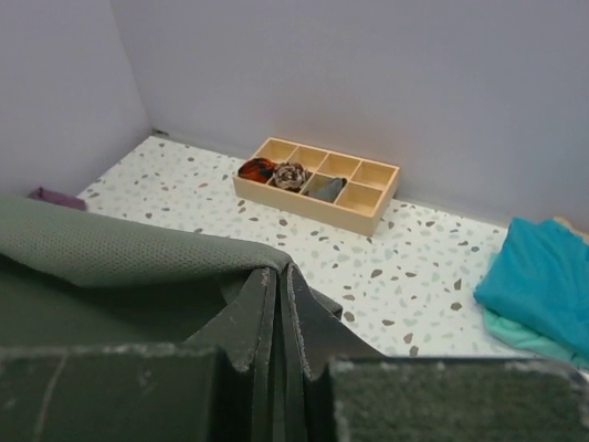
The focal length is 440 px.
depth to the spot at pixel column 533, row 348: 0.631 meters.
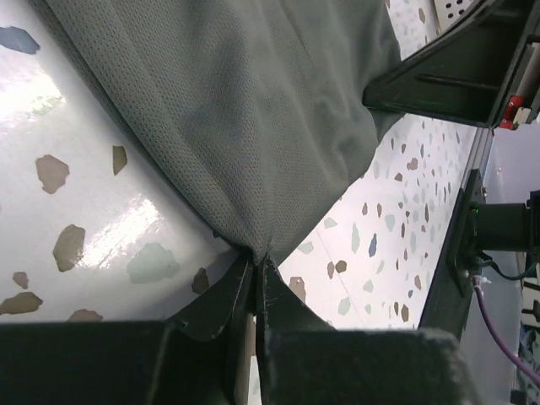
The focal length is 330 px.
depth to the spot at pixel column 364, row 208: 0.242 meters.
